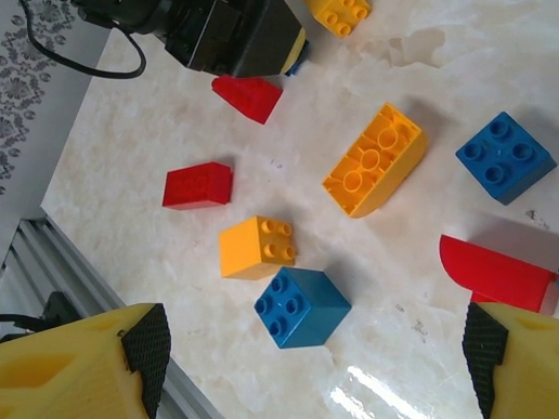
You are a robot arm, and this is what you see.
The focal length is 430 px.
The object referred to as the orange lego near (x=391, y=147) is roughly 6.3 cm long.
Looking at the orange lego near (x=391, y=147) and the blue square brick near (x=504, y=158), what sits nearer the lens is the blue square brick.
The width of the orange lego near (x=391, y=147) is 3.6 cm.
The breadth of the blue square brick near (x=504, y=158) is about 3.1 cm.
